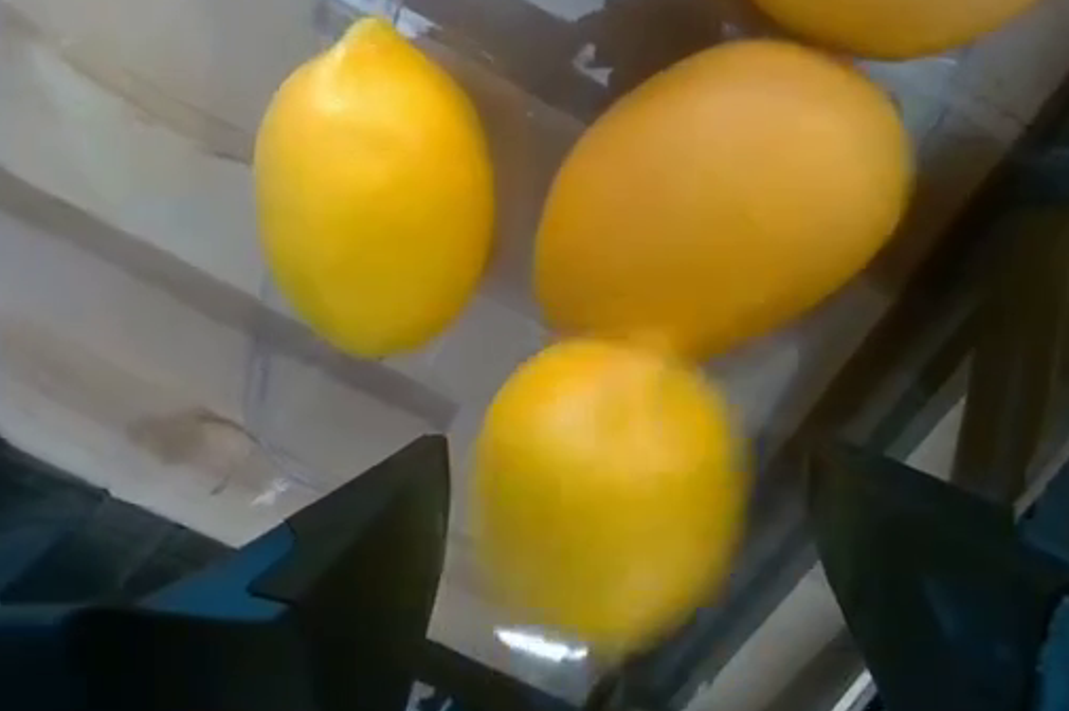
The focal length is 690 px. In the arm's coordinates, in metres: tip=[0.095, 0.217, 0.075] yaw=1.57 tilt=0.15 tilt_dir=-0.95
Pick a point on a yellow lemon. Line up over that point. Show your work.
Yellow lemon: at (604, 483)
Spot straight below the gripper: (644, 403)
Error right in the picture ≈ -0.006 m
Error up in the picture ≈ -0.011 m
Picture right, in the arm's axes = (cos(yaw), sin(yaw)) = (cos(1.57), sin(1.57)) = (0.001, 1.000)
Picture up, in the arm's axes = (-sin(yaw), cos(yaw)) = (-1.000, 0.001)
Move = error right · picture right + error up · picture up = -0.006 · (0.001, 1.000) + (-0.011) · (-1.000, 0.001) = (0.011, -0.006) m
Target = tip + move = (0.095, 0.217) + (0.011, -0.006) = (0.106, 0.211) m
Distance to move = √(0.011² + (-0.006)²) = 0.013 m
Lined up to begin with (within 0.02 m)? 0.013 < 0.02, so yes
